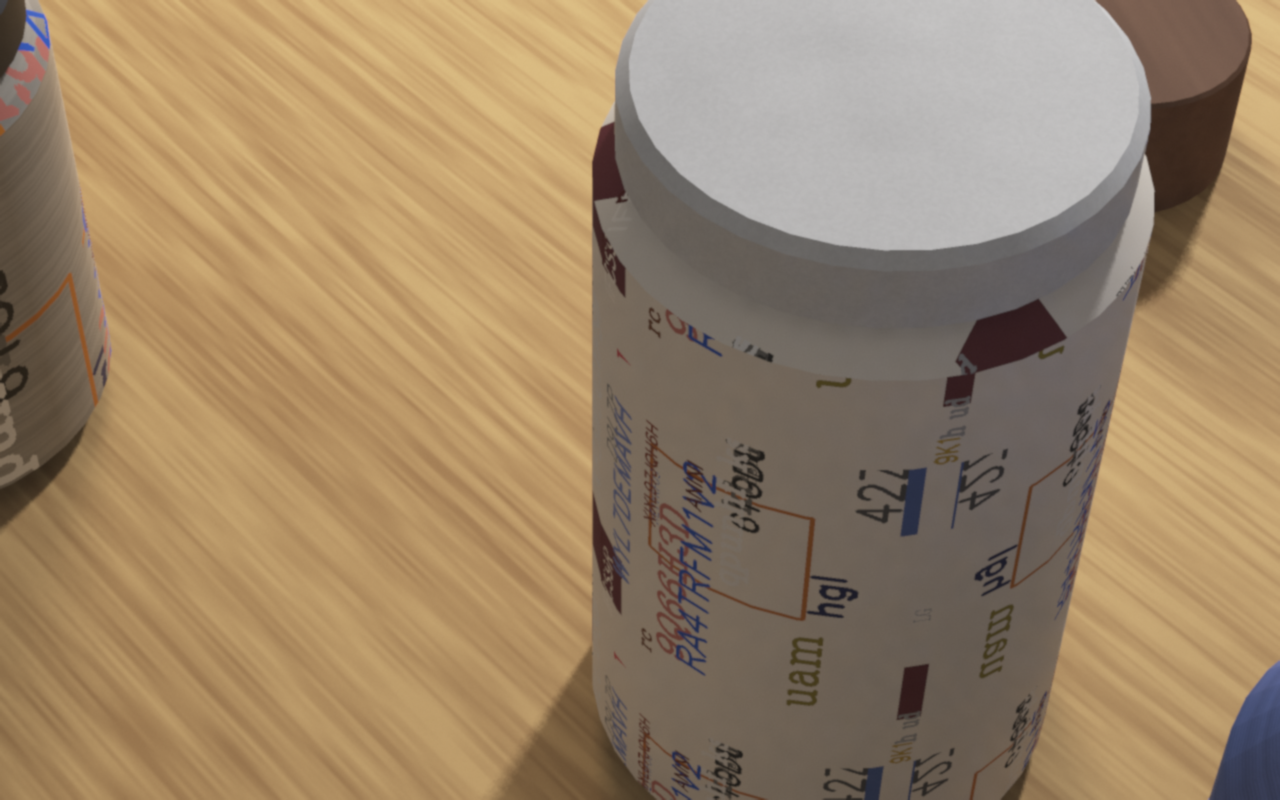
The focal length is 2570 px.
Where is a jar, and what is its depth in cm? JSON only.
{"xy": [853, 383], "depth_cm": 35.9}
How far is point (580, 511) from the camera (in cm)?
50.9
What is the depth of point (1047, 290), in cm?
35.9
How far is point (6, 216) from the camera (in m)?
0.464
